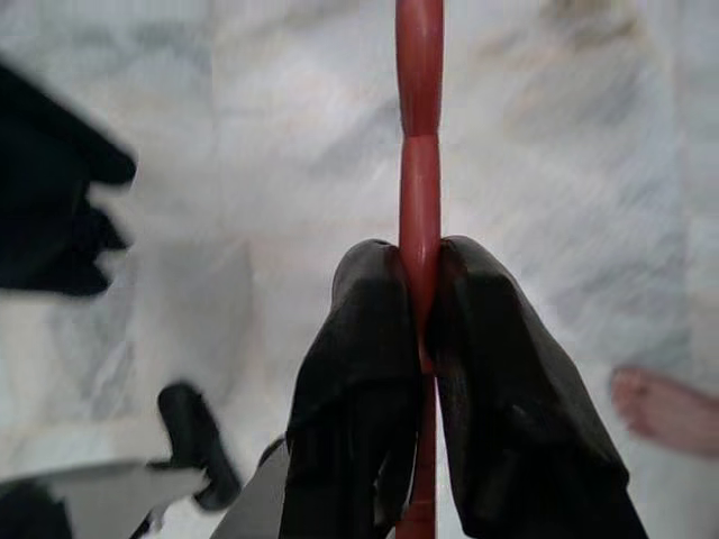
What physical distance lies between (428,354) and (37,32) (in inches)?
38.61

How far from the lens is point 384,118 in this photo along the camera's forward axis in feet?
2.175

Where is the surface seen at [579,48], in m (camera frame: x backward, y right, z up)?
(-0.652, 0.308, 0.308)

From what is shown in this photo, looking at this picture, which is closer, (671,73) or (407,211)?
(407,211)

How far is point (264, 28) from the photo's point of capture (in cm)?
69.1

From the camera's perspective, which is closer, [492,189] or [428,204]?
[428,204]

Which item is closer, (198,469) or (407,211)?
(407,211)

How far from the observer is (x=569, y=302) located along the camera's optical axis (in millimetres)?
625

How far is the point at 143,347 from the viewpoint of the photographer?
0.679 m

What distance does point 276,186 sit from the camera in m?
0.674

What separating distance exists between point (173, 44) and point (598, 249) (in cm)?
70.8

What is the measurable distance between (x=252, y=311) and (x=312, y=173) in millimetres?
220

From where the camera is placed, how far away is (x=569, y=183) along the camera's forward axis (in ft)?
2.110

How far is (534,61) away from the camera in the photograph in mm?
656

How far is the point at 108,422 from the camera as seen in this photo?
2.231 feet

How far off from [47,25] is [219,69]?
0.338m

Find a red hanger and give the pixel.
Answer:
(417, 170)

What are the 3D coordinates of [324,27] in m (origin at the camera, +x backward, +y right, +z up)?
(-0.681, -0.060, 0.354)
